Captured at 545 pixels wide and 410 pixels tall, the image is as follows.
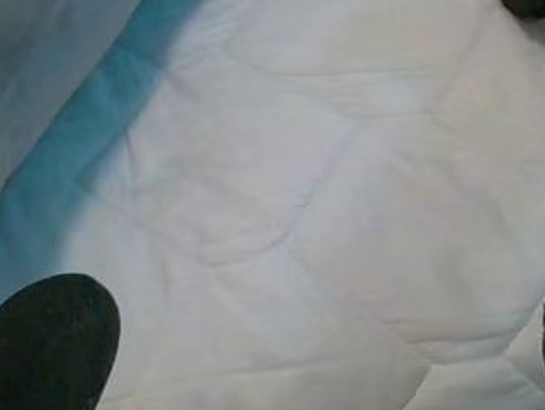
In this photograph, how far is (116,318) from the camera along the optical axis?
0.337 ft

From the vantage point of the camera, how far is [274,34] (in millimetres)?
382

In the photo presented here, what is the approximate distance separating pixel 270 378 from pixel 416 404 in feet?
0.226

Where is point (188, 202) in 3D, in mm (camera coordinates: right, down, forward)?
(-40, -1, 329)

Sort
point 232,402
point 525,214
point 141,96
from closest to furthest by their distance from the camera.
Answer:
point 232,402 → point 525,214 → point 141,96

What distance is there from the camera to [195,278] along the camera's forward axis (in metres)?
0.310

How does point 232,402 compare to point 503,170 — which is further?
point 503,170

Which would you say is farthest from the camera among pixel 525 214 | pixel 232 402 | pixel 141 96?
pixel 141 96

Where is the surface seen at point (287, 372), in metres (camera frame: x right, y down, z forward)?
(0.007, 0.074, 0.299)

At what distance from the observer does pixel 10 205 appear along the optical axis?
0.326 m

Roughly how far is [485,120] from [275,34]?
0.396ft

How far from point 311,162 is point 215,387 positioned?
117mm

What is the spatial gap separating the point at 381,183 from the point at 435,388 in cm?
9.9

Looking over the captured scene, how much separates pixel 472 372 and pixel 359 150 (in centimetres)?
11.8

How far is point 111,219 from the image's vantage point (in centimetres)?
32.4

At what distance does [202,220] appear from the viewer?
324 millimetres

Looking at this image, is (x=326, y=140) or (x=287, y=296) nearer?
(x=287, y=296)

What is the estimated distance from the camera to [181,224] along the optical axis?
0.323m

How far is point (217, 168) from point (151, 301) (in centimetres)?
7.4

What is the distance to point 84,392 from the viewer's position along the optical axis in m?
0.086

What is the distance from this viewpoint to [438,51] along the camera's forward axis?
37.1 centimetres

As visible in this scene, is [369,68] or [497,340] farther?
[369,68]

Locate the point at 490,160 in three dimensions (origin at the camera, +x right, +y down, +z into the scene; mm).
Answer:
(106, -21, 338)
